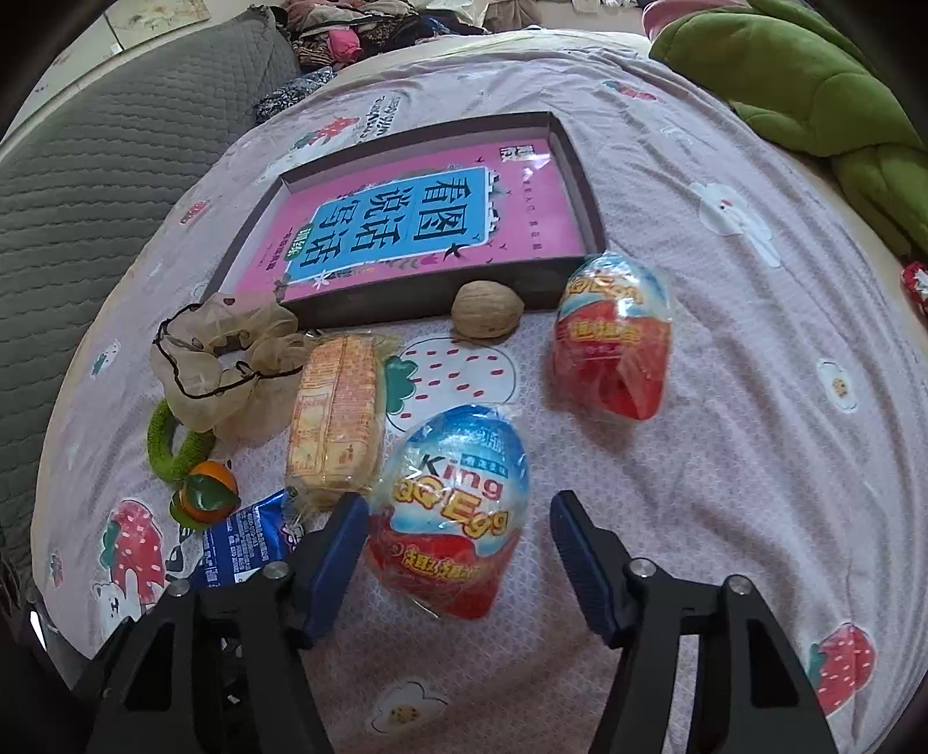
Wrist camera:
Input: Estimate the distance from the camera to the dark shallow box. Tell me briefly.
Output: Depth: 19.2 cm.
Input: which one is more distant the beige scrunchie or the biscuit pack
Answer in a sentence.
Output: I think the beige scrunchie.
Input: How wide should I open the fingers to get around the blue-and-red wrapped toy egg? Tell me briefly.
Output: Around 4.8 cm, I'd say.
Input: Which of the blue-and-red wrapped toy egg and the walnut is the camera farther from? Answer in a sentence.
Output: The walnut is farther.
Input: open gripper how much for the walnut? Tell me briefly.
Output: 3.6 cm, roughly.
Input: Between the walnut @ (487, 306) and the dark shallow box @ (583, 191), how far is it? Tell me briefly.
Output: About 11.9 cm, straight-line.
